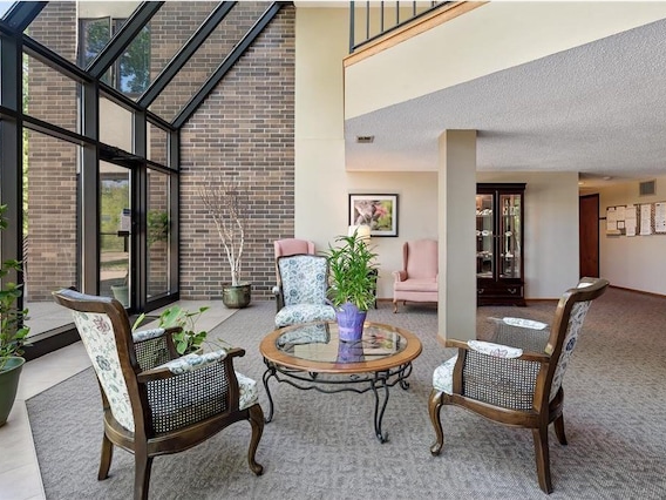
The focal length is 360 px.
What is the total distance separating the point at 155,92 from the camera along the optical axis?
538 centimetres

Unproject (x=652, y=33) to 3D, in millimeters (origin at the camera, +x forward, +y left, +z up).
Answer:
(1913, -1730, 1170)

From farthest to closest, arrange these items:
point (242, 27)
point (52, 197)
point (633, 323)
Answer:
point (242, 27) → point (633, 323) → point (52, 197)

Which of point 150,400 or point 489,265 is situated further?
point 489,265

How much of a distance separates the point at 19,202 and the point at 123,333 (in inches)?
108

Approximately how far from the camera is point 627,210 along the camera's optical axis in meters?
7.39

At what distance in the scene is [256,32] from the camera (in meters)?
6.31

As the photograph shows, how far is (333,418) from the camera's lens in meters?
2.33

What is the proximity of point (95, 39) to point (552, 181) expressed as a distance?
6994 millimetres

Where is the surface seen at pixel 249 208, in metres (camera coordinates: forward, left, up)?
(6.48, 1.48, 0.74)

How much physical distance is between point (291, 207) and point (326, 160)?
3.43ft

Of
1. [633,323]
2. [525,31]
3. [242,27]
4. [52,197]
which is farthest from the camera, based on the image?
[242,27]

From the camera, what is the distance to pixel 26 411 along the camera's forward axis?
2.47m

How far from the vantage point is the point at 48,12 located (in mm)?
3472

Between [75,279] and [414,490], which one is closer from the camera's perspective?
[414,490]

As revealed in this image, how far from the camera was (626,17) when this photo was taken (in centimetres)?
191

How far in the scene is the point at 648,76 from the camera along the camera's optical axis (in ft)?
7.82

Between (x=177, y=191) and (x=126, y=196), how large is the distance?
122 centimetres

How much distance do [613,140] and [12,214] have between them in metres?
6.04

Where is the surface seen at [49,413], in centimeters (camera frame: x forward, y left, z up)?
(244, 187, -108)

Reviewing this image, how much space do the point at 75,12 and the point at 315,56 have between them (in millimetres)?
3660

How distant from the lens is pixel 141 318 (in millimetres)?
1704

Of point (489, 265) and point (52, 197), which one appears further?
point (489, 265)
